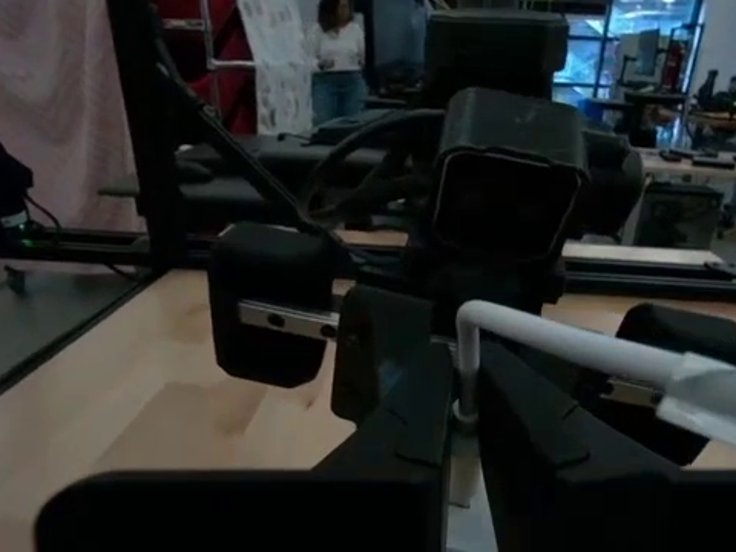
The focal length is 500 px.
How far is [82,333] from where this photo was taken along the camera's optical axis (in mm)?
408

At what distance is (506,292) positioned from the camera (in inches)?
6.27

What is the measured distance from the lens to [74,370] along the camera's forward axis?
0.364 metres

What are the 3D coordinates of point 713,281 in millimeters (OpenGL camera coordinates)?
(356, -6, -479)

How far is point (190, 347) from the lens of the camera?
388 mm

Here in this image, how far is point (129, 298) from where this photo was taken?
0.459 meters

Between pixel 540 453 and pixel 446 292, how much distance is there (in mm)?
106

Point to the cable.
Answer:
(577, 351)

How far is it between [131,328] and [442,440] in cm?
40.1

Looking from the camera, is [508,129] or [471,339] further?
[508,129]

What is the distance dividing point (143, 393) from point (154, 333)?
73 millimetres

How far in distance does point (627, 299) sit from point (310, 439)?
1.129ft

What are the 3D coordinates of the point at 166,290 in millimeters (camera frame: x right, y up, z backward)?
(-182, -13, -469)

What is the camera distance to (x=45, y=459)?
29.3cm

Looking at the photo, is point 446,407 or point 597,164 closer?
point 446,407

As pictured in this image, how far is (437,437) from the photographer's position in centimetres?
6.3

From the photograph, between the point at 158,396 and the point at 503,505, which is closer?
the point at 503,505

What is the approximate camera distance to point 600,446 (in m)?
0.059
